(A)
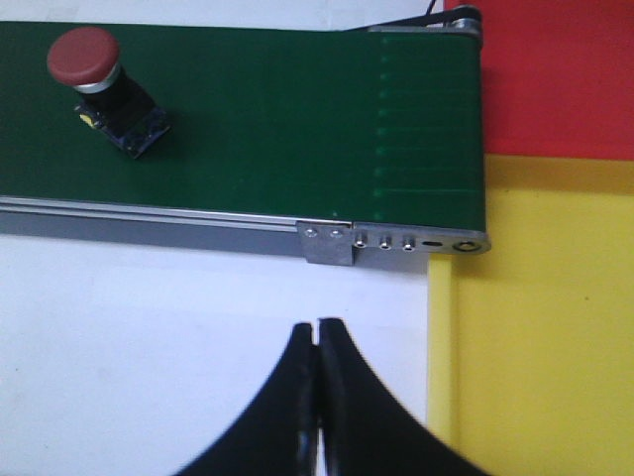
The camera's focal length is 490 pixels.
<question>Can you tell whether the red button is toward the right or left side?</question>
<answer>left</answer>
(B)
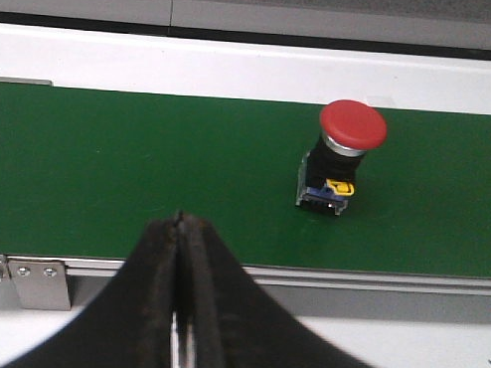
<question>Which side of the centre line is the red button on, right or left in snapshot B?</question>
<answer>right</answer>
